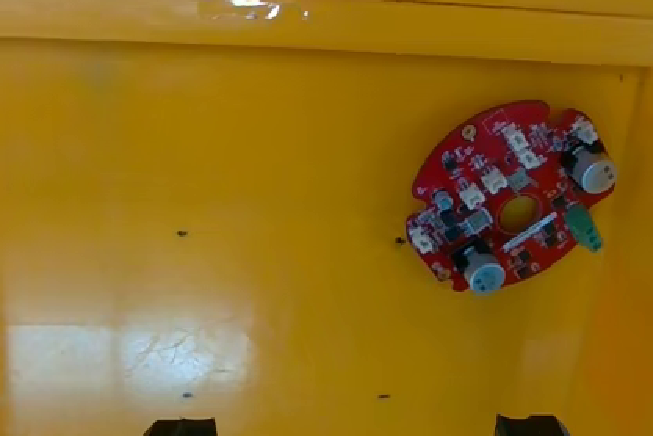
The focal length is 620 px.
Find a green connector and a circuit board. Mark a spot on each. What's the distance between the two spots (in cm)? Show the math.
Green connector: at (578, 218), depth ≈ 26.9 cm
Circuit board: at (469, 187), depth ≈ 25.6 cm
Difference in the image plane ≈ 5.3 cm
Depth difference = 26.9 - 25.6 = 1.3 cm
Distance = √(difference in the image plane² + depth difference²) = √(5.3² + 1.3²) = 5.5 cm
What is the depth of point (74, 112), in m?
0.24
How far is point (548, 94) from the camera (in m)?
0.26
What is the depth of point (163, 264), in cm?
26.6
